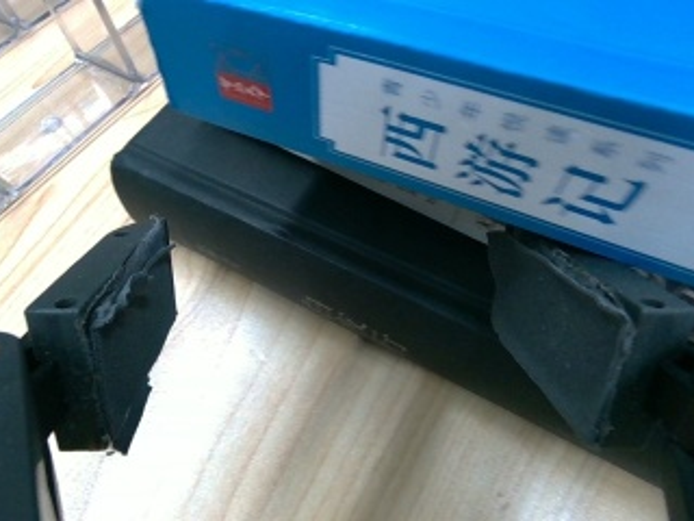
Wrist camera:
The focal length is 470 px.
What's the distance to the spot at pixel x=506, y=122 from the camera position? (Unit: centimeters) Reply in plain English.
The distance from the camera to the spot at pixel x=506, y=122 is 7.0 cm.
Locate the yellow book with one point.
No yellow book in view, so I can't say.
